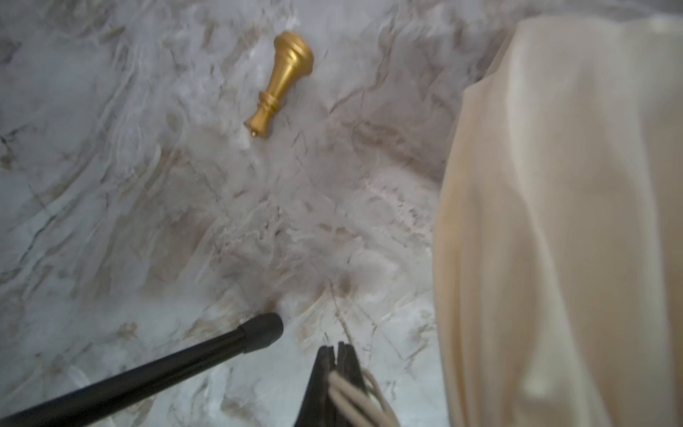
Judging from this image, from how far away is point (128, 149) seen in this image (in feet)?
0.606

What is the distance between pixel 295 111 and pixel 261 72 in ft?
0.147

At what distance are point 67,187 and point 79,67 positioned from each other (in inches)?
3.83

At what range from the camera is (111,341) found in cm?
16.1

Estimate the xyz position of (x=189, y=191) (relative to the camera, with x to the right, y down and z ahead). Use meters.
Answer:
(-0.110, -0.022, 0.179)

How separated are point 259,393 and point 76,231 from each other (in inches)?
6.76

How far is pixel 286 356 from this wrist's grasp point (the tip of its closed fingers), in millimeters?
79

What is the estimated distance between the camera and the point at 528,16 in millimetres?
204

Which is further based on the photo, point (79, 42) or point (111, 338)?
point (79, 42)

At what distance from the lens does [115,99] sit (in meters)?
0.192

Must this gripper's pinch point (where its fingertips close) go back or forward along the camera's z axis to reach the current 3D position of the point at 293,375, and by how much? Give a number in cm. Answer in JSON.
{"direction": "forward", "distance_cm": 6.1}

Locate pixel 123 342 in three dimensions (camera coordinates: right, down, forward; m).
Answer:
(-0.144, 0.076, 0.161)

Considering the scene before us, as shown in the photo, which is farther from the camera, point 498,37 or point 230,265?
point 498,37

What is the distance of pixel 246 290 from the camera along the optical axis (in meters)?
0.166

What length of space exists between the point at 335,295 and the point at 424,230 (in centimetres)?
7.7

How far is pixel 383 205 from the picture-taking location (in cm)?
17.6

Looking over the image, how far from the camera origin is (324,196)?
17.8cm

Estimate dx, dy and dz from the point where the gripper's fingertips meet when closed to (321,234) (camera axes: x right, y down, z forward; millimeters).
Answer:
(-12, -42, 77)

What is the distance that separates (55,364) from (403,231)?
250 millimetres

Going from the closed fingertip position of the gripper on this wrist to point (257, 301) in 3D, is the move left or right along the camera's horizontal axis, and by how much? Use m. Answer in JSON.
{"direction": "left", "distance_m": 0.055}

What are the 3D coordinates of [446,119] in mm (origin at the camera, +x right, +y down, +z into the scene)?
(86, -76, 188)

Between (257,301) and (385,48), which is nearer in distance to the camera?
(257,301)

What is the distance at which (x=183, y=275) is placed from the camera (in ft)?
0.551

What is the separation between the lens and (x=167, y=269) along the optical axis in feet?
0.554

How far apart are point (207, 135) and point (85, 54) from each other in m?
0.129
